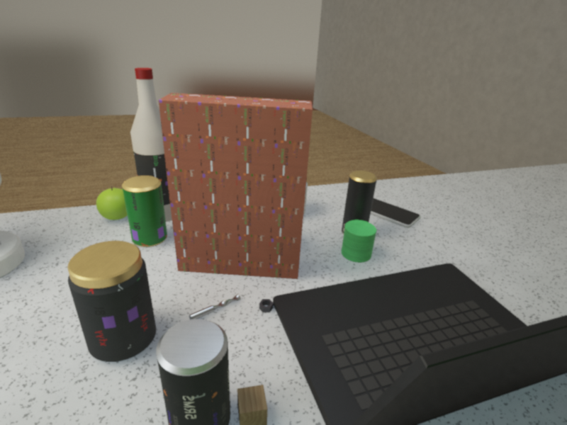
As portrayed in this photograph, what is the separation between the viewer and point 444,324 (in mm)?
525

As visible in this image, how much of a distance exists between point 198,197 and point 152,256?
0.18 metres

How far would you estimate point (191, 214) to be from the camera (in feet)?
1.86

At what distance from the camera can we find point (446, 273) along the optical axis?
25.08 inches

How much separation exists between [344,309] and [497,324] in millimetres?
224

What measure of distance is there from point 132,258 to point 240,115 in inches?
9.07

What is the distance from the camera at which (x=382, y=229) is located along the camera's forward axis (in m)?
0.78

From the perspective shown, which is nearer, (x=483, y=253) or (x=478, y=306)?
(x=478, y=306)

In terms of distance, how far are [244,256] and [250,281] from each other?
4.6 centimetres

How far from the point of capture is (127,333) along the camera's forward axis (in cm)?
43.9

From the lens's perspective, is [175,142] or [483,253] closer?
[175,142]

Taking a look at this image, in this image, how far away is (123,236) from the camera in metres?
0.71

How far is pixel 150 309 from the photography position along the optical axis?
0.47 metres

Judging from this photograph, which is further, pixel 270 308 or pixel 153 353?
pixel 270 308

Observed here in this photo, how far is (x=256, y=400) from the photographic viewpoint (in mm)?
390

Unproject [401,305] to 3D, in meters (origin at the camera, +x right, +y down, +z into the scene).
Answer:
(0.182, 0.144, 0.558)

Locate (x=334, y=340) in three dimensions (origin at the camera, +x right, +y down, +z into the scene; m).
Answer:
(0.070, 0.174, 0.490)
